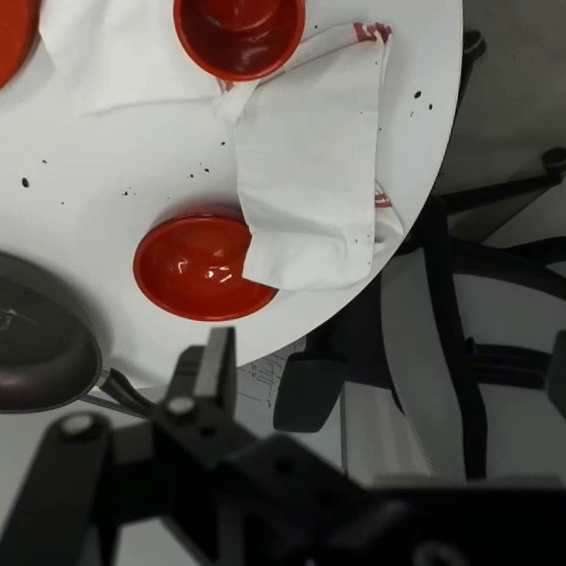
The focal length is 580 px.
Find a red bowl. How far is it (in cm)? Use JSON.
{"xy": [238, 34], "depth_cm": 49.4}
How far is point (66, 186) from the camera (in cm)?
61.9
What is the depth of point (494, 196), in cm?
142.2
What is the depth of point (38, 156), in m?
0.59
